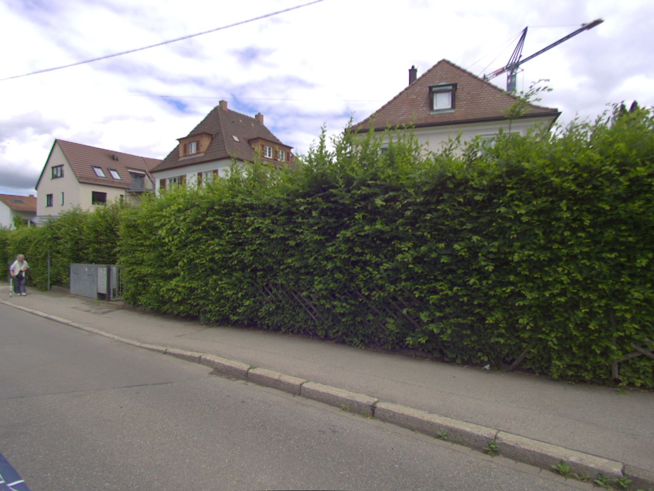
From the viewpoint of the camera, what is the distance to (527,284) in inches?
190

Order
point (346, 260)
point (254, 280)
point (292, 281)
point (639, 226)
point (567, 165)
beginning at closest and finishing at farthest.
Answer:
point (639, 226) < point (567, 165) < point (346, 260) < point (292, 281) < point (254, 280)

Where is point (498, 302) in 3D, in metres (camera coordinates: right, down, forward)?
(2.06, 0.67, 5.02)

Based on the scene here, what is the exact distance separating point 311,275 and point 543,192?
141 inches

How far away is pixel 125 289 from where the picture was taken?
1128 centimetres

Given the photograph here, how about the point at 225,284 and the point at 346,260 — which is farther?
the point at 225,284

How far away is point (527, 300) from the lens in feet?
15.9

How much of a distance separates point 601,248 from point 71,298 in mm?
15292

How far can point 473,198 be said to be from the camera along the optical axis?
5.24m

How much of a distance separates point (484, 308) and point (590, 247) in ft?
4.28

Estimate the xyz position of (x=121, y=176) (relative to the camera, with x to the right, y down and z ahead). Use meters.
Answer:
(-23.14, -7.49, 44.75)

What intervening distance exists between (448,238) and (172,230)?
6542 mm

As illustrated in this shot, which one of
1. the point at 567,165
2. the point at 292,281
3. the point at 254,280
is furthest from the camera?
the point at 254,280

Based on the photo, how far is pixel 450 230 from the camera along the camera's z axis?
5371mm

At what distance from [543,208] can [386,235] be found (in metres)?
2.00

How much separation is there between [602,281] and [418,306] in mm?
2077

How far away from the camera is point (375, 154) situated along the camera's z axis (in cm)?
608

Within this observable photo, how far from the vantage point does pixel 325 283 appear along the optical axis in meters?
6.41

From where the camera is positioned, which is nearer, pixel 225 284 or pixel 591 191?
pixel 591 191

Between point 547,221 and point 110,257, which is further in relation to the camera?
point 110,257

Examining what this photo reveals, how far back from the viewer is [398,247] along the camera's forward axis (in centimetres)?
584

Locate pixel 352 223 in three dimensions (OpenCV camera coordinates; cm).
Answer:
(38, -32, 607)

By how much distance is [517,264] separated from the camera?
5.04m
